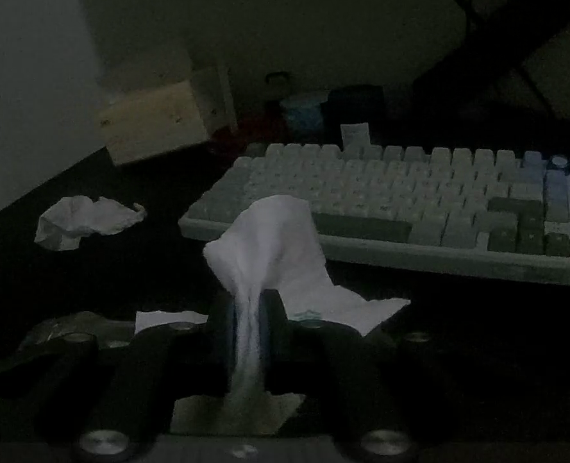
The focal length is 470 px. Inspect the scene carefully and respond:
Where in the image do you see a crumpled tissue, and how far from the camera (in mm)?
(88, 219), 431 mm

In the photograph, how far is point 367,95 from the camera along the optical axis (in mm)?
474

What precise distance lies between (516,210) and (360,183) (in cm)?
12.5

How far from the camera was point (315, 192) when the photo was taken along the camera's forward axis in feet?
1.248

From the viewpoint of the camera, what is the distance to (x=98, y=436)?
0.057 meters

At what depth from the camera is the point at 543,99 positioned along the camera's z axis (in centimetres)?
47.1

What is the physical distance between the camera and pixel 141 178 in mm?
539

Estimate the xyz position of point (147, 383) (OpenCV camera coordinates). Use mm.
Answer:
(-21, 24, 70)

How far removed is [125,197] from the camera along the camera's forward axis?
0.499m

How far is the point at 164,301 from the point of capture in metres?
0.332

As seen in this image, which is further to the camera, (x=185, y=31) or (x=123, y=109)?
(x=185, y=31)

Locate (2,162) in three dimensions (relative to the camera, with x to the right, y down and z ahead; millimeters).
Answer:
(-702, -161, 1043)

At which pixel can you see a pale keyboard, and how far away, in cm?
[390, 210], 34.1 cm

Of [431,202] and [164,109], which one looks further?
[164,109]

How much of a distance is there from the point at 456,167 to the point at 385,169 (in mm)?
59

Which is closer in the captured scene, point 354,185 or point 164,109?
point 354,185

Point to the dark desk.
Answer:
(473, 338)

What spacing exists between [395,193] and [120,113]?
0.363 metres

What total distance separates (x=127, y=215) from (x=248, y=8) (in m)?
0.324

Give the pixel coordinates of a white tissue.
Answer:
[268, 248]

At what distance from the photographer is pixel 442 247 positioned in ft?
0.991
